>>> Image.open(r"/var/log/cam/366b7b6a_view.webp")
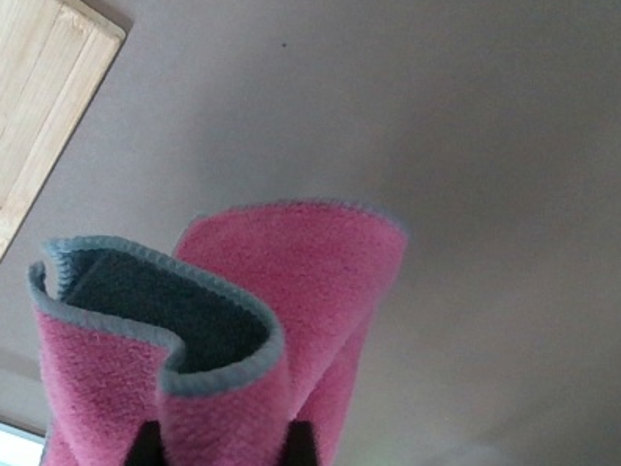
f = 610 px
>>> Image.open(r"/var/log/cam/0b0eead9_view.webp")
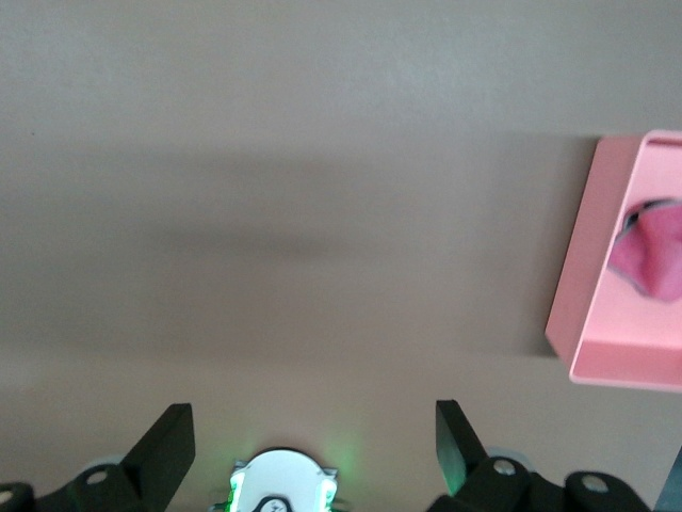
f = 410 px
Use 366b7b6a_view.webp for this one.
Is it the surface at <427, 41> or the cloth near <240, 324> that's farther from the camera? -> surface at <427, 41>
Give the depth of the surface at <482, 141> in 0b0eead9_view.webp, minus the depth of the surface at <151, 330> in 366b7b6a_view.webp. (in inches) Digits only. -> 14.9
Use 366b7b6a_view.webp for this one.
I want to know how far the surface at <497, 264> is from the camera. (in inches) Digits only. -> 19.5
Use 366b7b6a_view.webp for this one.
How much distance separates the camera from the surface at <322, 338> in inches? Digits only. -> 7.7
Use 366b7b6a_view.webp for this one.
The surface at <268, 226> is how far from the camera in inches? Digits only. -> 9.2
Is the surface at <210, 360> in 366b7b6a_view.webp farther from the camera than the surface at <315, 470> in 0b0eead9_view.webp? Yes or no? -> No.
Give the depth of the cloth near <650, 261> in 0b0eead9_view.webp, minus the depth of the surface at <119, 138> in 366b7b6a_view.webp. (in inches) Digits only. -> 4.7
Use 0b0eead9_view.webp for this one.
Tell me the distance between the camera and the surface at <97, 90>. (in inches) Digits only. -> 21.0
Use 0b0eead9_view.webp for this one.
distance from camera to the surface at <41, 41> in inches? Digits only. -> 20.3
